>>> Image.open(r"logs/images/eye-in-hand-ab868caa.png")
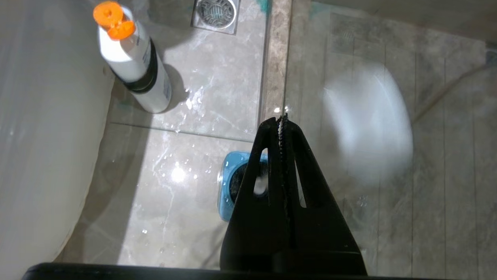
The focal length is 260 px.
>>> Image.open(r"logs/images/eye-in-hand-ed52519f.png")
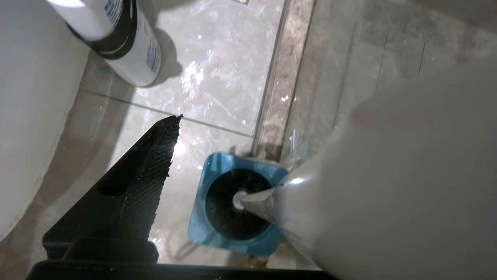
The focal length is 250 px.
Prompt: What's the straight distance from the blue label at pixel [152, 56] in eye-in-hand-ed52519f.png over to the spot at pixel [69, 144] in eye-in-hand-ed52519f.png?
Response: A string stretched from the blue label at pixel [152, 56] in eye-in-hand-ed52519f.png to the spot at pixel [69, 144] in eye-in-hand-ed52519f.png would measure 19.5 centimeters.

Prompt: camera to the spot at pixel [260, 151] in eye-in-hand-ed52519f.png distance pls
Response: By my estimate, the spot at pixel [260, 151] in eye-in-hand-ed52519f.png is 41.7 centimeters from the camera.

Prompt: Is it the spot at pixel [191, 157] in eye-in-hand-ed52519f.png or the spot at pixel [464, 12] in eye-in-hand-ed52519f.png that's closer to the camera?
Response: Looking at the spot at pixel [191, 157] in eye-in-hand-ed52519f.png and the spot at pixel [464, 12] in eye-in-hand-ed52519f.png, what sits nearer the lens is the spot at pixel [191, 157] in eye-in-hand-ed52519f.png.

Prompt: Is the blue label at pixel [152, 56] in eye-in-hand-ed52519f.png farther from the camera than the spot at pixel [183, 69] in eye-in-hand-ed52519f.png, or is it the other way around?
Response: Between the spot at pixel [183, 69] in eye-in-hand-ed52519f.png and the blue label at pixel [152, 56] in eye-in-hand-ed52519f.png, the one that lies farther from the camera is the spot at pixel [183, 69] in eye-in-hand-ed52519f.png.

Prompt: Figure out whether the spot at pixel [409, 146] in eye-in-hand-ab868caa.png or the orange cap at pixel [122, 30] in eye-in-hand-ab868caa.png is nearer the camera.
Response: Out of the orange cap at pixel [122, 30] in eye-in-hand-ab868caa.png and the spot at pixel [409, 146] in eye-in-hand-ab868caa.png, closest to the camera is the orange cap at pixel [122, 30] in eye-in-hand-ab868caa.png.

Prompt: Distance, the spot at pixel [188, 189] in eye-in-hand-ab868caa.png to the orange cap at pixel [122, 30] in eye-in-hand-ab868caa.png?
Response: The spot at pixel [188, 189] in eye-in-hand-ab868caa.png and the orange cap at pixel [122, 30] in eye-in-hand-ab868caa.png are 31.3 centimeters apart.

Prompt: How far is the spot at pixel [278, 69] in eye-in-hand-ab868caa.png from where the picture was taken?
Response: In camera coordinates, the spot at pixel [278, 69] in eye-in-hand-ab868caa.png has a depth of 53.7 centimeters.

